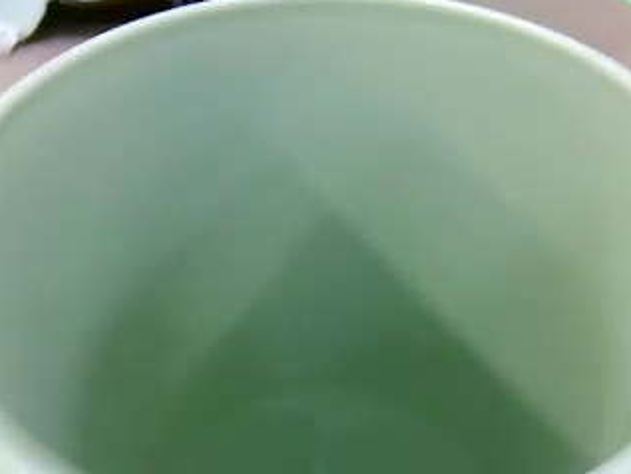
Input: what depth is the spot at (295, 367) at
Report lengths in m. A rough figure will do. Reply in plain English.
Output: The camera sees the spot at (295, 367) at a depth of 0.15 m.
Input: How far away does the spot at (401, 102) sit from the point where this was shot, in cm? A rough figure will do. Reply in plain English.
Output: The distance between the lens and the spot at (401, 102) is 12 cm.
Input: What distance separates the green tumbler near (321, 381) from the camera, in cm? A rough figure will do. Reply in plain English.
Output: The green tumbler near (321, 381) lies at roughly 15 cm from the camera.
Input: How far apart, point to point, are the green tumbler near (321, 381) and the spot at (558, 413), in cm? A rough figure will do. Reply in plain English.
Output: Taking depth into account, the green tumbler near (321, 381) and the spot at (558, 413) are 5 cm apart.
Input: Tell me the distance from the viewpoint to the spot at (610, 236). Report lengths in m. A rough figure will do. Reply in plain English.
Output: Looking through the camera, the spot at (610, 236) is about 0.10 m away.
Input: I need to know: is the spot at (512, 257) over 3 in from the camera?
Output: yes
